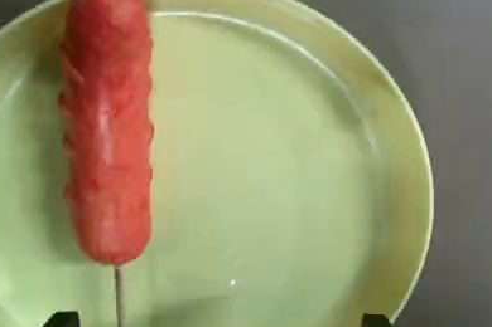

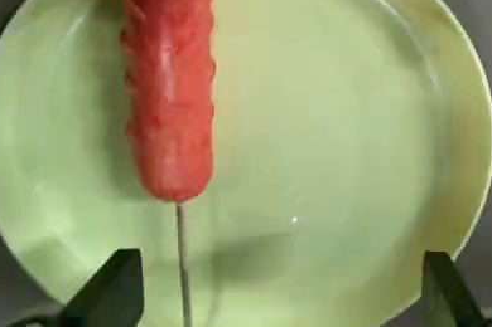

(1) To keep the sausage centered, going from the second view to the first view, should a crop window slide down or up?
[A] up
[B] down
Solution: B
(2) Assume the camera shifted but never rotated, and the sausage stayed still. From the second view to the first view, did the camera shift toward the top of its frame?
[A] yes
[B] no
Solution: A
